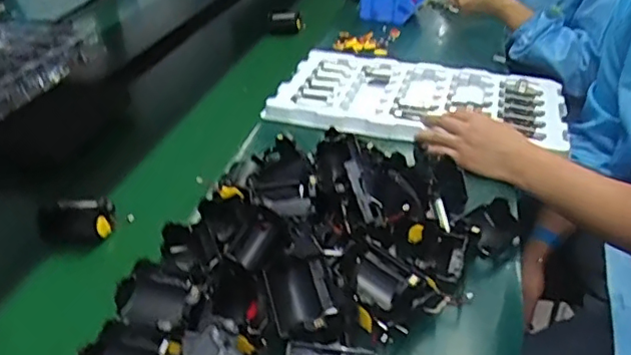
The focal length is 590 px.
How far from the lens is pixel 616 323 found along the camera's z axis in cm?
74.0

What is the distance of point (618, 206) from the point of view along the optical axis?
0.680m

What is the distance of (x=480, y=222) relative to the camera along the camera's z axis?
664 millimetres

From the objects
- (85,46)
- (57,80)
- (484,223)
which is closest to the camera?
(484,223)

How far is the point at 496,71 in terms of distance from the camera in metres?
1.035

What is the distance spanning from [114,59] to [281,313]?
1270mm

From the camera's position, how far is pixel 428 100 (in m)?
0.946

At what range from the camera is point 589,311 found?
2.689 feet

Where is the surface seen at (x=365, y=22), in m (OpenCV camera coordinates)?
(0.112, -0.351, 1.328)

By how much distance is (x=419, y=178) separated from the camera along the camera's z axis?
2.144ft

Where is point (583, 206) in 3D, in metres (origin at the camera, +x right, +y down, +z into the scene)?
(0.320, 0.034, 0.699)

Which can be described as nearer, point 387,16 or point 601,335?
point 601,335

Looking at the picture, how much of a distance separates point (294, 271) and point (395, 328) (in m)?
0.102

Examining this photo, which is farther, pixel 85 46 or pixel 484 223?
pixel 85 46

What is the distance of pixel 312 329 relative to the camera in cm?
46.6

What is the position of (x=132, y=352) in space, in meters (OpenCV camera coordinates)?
(-0.149, 0.143, 0.479)

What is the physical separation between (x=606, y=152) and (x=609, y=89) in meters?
0.107

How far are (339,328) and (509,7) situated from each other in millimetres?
755

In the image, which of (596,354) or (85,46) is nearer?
(596,354)

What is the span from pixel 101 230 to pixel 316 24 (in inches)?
38.77

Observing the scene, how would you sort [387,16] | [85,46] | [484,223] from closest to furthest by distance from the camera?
[484,223] < [85,46] < [387,16]

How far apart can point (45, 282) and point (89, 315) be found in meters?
0.056

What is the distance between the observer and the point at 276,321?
19.36 inches
